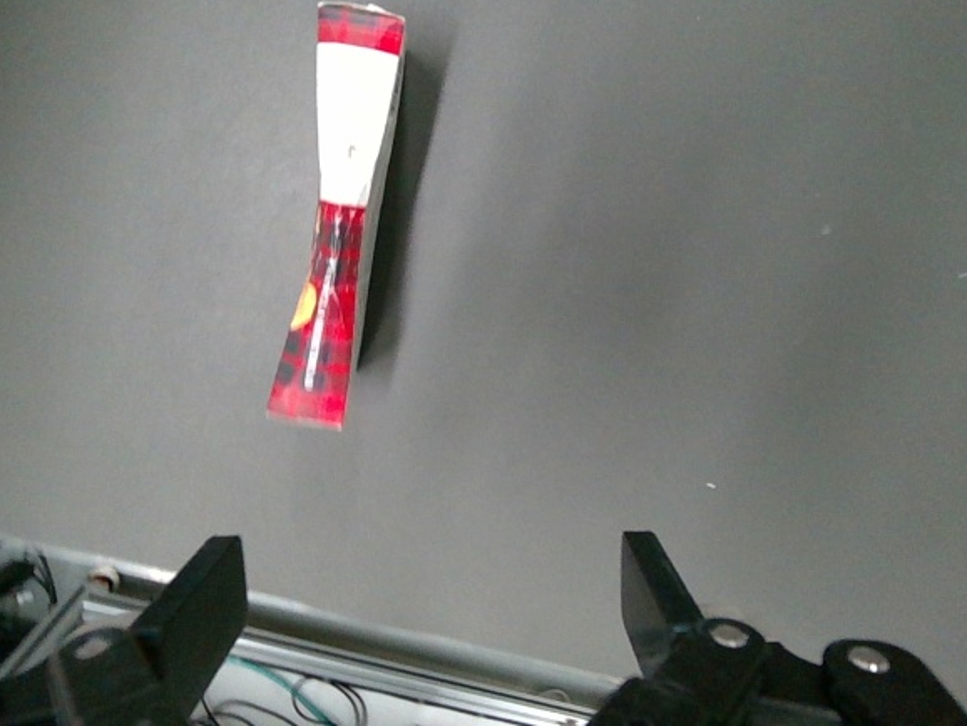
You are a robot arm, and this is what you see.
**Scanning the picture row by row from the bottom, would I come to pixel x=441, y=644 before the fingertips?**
Yes.

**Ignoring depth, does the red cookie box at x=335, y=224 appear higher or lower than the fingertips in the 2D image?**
Higher.

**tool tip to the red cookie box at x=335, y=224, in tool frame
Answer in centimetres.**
5.8 cm to the left, 7.8 cm up, 18.1 cm forward.

